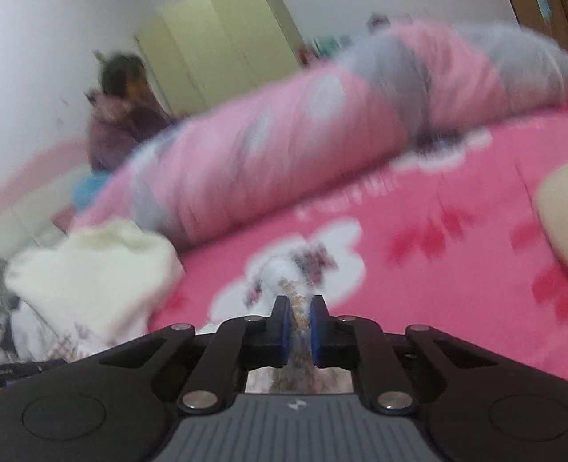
What's the depth to pixel (487, 331)? No need to be exact. Tell me briefly.
The camera is 25cm from pixel (487, 331).
Pixel (138, 13) or pixel (174, 254): which one is farther away from the camera? Tell me briefly.
Pixel (138, 13) is further.
What's the camera's distance to pixel (414, 342)? No need to be exact. Tell me briefly.
About 8cm.
the camera and pixel (167, 93) more than 400cm apart? (yes/no)
no
Measure how far pixel (138, 13) and pixel (487, 331) are from each other. No need to be exact. Tell me briefly.
323cm
At what distance from the camera does pixel (302, 216) appear? No need to be exact. Tell me briefly.
Estimated at 65cm.
Distance of pixel (211, 187) from the lens? No need to be exact. Tell me briefly.
Around 69cm.
